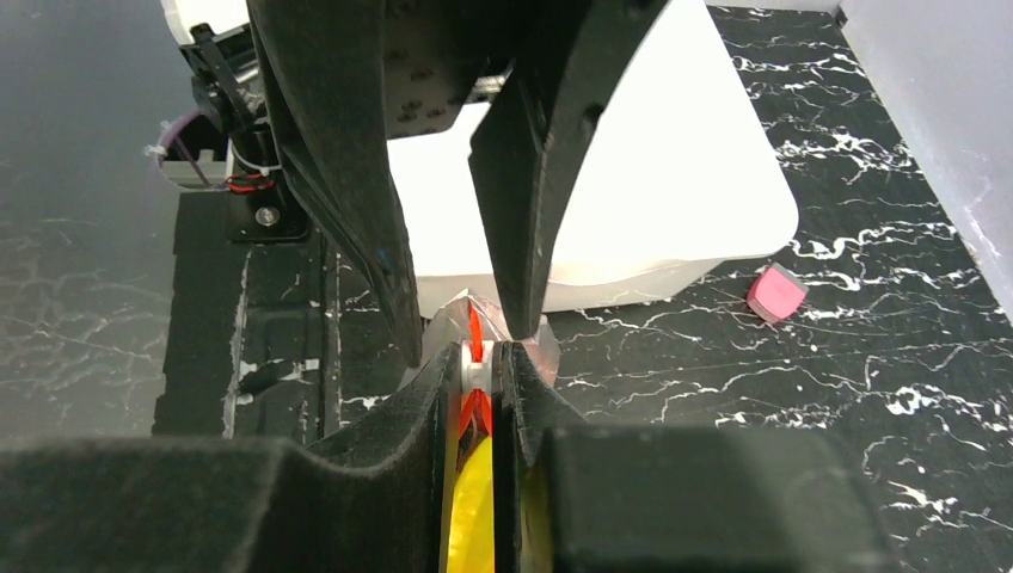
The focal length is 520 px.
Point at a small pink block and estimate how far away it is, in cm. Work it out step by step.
Location: (777, 293)
Endpoints: (755, 280), (797, 311)
Size in pixels = √((797 - 755)² + (311 - 280)²) = 52 px
Real size ≈ 4.7 cm
Distance = focal length × real size / size in pixels = 520 × 4.7 / 52 = 47.0 cm
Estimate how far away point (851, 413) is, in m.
0.476
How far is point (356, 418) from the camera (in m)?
0.404
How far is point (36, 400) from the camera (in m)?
0.373
